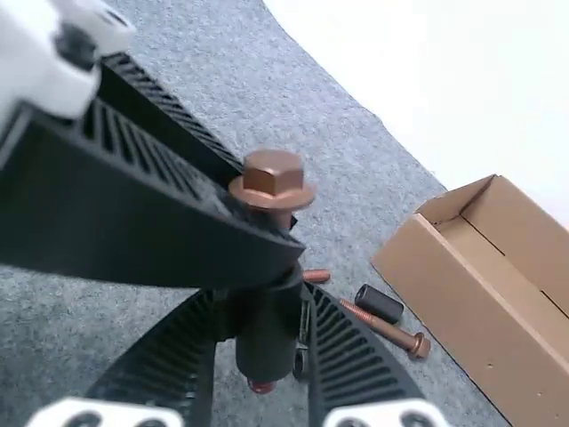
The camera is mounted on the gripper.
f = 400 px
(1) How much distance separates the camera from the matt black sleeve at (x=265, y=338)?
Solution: 4.6 inches.
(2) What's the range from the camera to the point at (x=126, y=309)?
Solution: 9.5 inches.
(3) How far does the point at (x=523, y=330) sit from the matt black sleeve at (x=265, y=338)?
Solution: 8.9 inches.
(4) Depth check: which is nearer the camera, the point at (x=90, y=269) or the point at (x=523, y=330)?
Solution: The point at (x=90, y=269).
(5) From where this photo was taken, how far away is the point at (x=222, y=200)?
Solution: 3.3 inches.
